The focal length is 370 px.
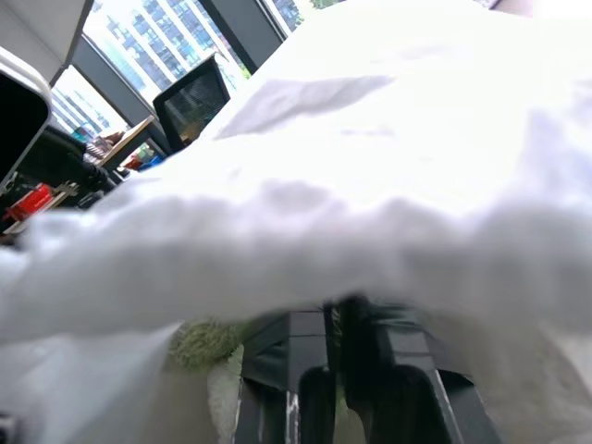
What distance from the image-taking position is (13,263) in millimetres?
104

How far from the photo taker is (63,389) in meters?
0.127

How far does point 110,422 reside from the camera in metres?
0.122

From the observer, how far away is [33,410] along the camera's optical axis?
130 millimetres

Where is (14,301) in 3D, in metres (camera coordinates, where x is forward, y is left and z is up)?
(0.105, 0.079, -0.023)

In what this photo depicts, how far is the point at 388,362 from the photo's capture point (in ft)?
0.203

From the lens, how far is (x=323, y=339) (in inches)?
2.50

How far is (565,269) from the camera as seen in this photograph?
0.077 m

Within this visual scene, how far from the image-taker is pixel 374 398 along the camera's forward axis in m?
0.065

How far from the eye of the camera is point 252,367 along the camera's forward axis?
62mm

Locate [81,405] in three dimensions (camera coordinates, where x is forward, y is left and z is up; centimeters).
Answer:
(12.5, 7.1, -6.4)

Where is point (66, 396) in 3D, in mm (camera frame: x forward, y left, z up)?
(127, 77, -62)

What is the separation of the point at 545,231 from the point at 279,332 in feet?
0.229
